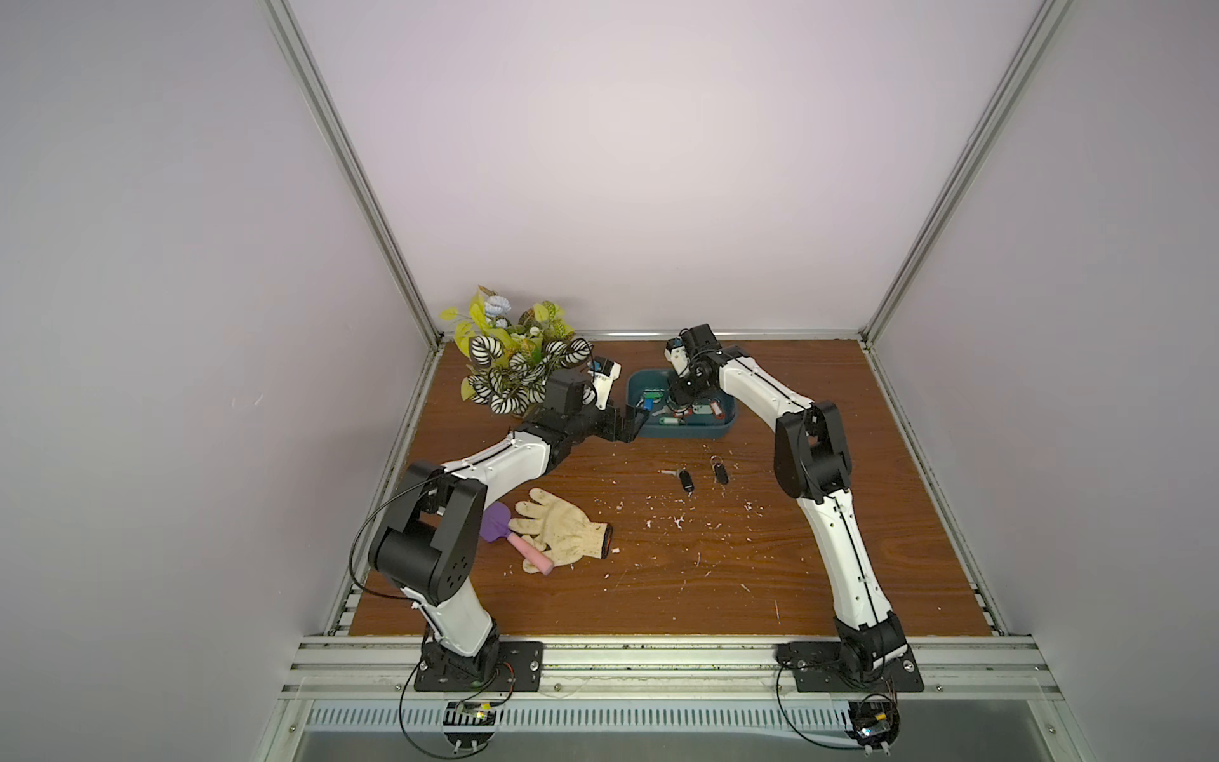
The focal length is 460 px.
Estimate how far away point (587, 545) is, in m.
0.879
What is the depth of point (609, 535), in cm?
88.4
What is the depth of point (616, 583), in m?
0.838
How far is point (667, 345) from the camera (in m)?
1.041
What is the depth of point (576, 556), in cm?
86.7
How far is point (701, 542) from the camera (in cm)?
88.8
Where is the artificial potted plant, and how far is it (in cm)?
(517, 362), 87.5 cm
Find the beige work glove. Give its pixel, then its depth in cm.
(547, 524), 90.0 cm
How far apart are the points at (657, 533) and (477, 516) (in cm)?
48.8
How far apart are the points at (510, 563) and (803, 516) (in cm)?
52.8
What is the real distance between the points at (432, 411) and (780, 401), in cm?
81.4
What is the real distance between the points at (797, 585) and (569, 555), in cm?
42.4
